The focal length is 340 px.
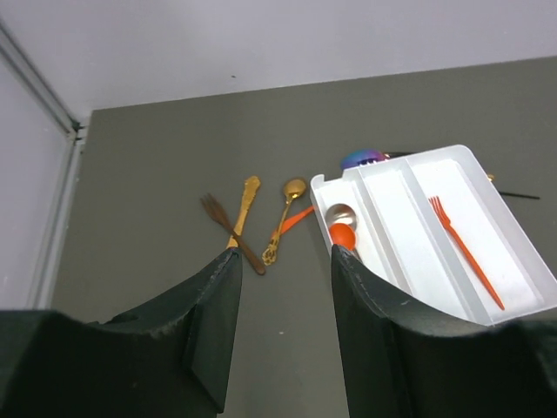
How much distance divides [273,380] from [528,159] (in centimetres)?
54.9

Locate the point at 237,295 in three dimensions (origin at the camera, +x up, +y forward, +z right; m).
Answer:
(-0.034, 0.136, -0.018)

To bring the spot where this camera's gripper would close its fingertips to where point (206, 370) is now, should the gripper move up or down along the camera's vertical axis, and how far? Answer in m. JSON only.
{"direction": "down", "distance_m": 0.022}

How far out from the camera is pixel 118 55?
587 millimetres

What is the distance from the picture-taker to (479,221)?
20.20 inches

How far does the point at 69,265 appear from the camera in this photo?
0.51m

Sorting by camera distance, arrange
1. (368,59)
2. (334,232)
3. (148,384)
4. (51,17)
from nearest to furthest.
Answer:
(148,384) → (334,232) → (51,17) → (368,59)

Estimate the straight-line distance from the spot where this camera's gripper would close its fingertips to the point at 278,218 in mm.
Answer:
383

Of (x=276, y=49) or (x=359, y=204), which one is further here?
(x=276, y=49)

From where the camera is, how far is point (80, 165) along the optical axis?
605 mm

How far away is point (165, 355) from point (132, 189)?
565 millimetres

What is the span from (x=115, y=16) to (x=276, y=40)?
0.26m

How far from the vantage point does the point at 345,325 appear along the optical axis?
111mm

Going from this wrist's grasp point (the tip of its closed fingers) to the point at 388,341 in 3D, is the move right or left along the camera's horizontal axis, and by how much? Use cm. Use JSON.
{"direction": "right", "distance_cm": 1.9}

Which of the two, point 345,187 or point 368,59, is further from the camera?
point 368,59

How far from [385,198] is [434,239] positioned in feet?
0.31

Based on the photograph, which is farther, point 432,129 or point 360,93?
point 360,93

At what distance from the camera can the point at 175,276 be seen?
19.25 inches

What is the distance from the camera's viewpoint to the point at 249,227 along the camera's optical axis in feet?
1.73

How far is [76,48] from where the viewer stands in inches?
22.31

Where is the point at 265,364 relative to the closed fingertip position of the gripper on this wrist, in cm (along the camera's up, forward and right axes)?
(-17.5, 27.6, -2.4)

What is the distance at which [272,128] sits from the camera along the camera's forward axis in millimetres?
632

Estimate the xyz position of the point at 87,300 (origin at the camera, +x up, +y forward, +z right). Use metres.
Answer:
(-0.128, 0.476, -0.276)

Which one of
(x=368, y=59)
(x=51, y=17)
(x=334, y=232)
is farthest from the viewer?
(x=368, y=59)

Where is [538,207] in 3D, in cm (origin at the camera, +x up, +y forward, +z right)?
(0.3, 52.7, 40.1)

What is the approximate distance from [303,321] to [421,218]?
24.0 centimetres

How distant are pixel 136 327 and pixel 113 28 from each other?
2.072 ft
